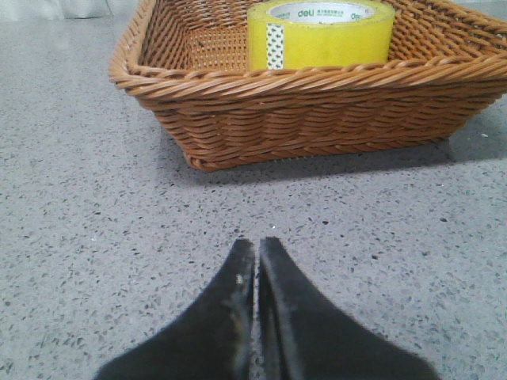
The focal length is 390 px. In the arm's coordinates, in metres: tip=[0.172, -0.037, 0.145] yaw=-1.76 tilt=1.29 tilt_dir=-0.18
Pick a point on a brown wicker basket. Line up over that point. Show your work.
Brown wicker basket: pixel (178, 59)
Spot straight below the gripper: (249, 359)
Gap right in the image ≈ -0.063 m
Gap up in the image ≈ 0.253 m
Image right, in the arm's axes = (cos(yaw), sin(yaw)) = (cos(-1.76), sin(-1.76)) = (-0.188, -0.982)
Image up, in the arm's axes = (-sin(yaw), cos(yaw)) = (0.982, -0.188)
Move = gap right × image right + gap up × image up = -0.063 × (-0.188, -0.982) + 0.253 × (0.982, -0.188) = (0.260, 0.014) m
New position = tip + move = (0.172, -0.037) + (0.260, 0.014) = (0.432, -0.023) m
Length of the move = √(0.260² + 0.014²) = 0.260 m
Lined up before moving (within 0.02 m)? 0.260 ≥ 0.02, so no
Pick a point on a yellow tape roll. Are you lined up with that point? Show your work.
Yellow tape roll: pixel (299, 33)
Spot straight below the gripper: (249, 359)
Gap right in the image ≈ 0.031 m
Gap up in the image ≈ 0.192 m
Image right, in the arm's axes = (cos(yaw), sin(yaw)) = (cos(-1.76), sin(-1.76)) = (-0.188, -0.982)
Image up, in the arm's axes = (-sin(yaw), cos(yaw)) = (0.982, -0.188)
Move = gap right × image right + gap up × image up = 0.031 × (-0.188, -0.982) + 0.192 × (0.982, -0.188) = (0.183, -0.067) m
New position = tip + move = (0.172, -0.037) + (0.183, -0.067) = (0.355, -0.104) m
Length of the move = √(0.183² + (-0.067)²) = 0.195 m
Lined up (within 0.02 m)? 0.195 ≥ 0.02, so no
